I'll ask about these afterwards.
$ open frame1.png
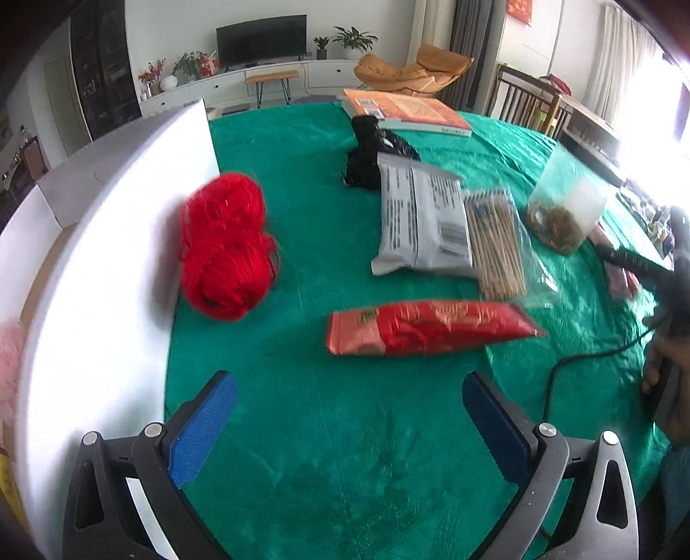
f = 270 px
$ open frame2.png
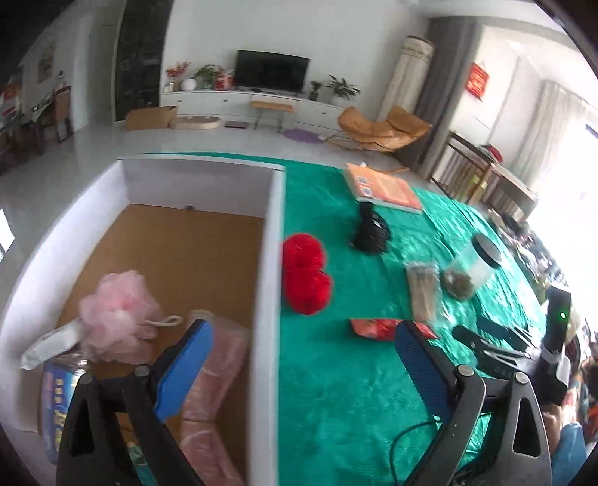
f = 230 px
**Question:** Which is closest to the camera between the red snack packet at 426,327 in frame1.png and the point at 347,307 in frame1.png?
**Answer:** Looks like the red snack packet at 426,327 in frame1.png.

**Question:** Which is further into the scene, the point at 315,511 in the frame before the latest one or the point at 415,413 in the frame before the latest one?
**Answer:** The point at 415,413 in the frame before the latest one, it's more distant.

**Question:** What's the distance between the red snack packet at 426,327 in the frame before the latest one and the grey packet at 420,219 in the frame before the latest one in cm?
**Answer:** 9.3 cm

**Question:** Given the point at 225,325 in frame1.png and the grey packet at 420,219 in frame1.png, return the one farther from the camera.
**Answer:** My answer is the grey packet at 420,219 in frame1.png.

